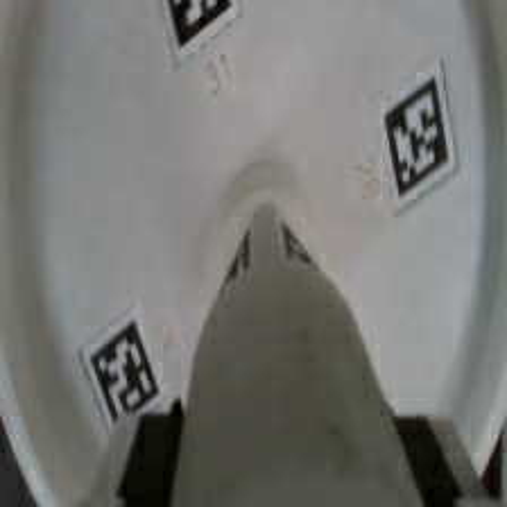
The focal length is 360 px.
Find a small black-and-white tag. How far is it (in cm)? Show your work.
Location: (118, 367)
Edges: (92, 379), (147, 360)
Apparent span = sqrt((147 - 92)^2 + (379 - 360)^2) = 58 px
Real span ≈ 2.3 cm
Distance from the camera = focal length * real span / apparent span = 360 * 2.3 / 58 = 14.3 cm
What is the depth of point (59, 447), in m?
0.145
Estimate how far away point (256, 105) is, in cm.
13.1
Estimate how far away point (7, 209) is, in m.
0.128
